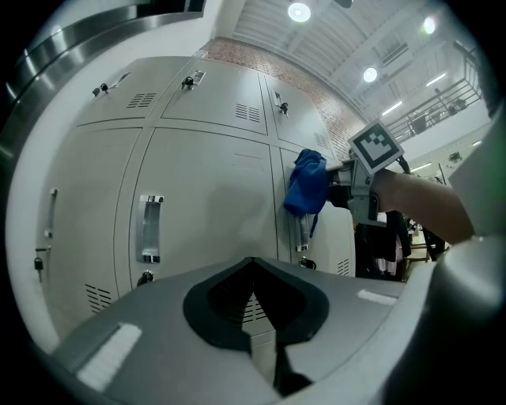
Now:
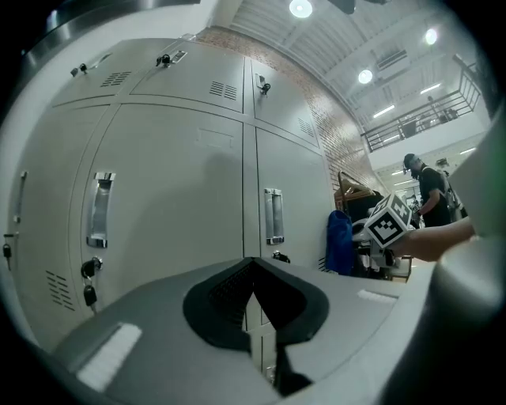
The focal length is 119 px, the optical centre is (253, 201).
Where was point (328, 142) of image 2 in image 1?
[340, 146]
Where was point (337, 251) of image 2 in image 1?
moved
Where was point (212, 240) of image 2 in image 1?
[252, 251]
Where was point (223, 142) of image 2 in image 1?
[255, 165]
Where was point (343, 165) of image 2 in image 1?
hidden
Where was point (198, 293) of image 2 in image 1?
on the gripper
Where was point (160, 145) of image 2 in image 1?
[201, 170]
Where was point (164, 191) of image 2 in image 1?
[211, 211]
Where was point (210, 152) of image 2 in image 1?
[246, 175]
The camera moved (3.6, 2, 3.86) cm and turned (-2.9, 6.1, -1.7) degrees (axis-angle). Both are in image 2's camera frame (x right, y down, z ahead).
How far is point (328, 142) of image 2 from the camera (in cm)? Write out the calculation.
Same point in image 1: (340, 146)
Lens distortion: too large to triangulate
Depth ≈ 176.1 cm
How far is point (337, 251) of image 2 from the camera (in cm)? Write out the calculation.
Same point in image 1: it moved, so can't triangulate
Depth ≈ 25.3 cm
